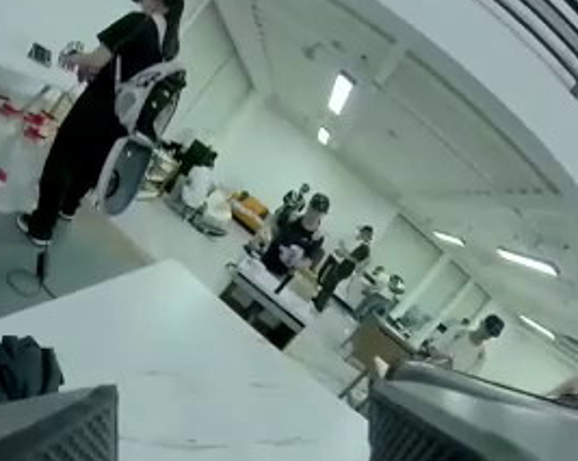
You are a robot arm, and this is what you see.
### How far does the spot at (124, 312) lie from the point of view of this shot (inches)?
Depth: 18.5 in.

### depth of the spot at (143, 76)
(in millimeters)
That's 1409 mm.

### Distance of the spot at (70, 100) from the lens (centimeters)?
Approximately 198.6 cm.

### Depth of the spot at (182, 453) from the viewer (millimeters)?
It's 338 mm away.

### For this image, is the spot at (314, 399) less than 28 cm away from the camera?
No.

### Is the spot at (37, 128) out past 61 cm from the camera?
Yes.

